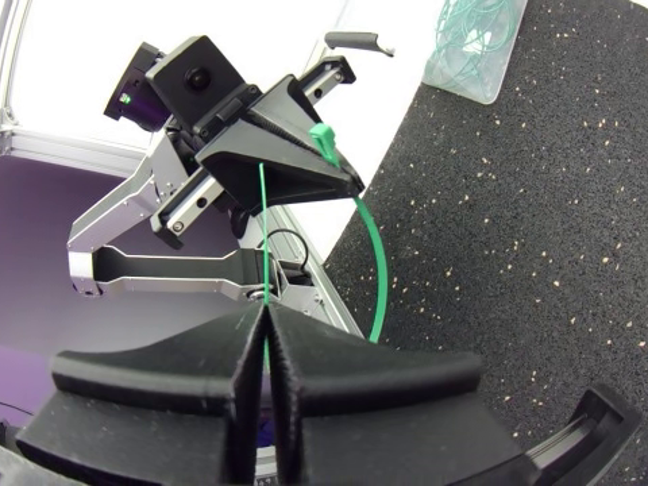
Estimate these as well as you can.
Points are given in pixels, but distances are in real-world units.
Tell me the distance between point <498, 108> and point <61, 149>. 857 mm.
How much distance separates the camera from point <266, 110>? 143 mm.
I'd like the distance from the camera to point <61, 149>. 503 mm.
